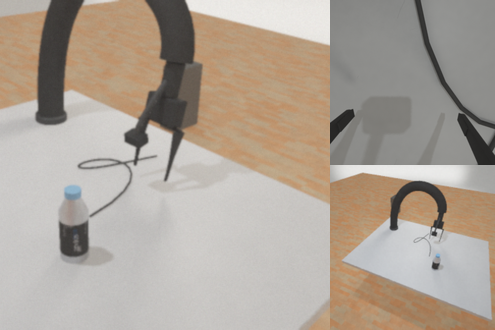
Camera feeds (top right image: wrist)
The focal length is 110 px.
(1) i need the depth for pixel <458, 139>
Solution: Roughly 12.6 cm.
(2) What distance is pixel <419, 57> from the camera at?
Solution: Roughly 11.4 cm.
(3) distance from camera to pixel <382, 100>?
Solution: Roughly 12.3 cm.
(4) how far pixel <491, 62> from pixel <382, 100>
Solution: Roughly 13.0 cm.
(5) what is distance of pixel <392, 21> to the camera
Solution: Roughly 11.0 cm.
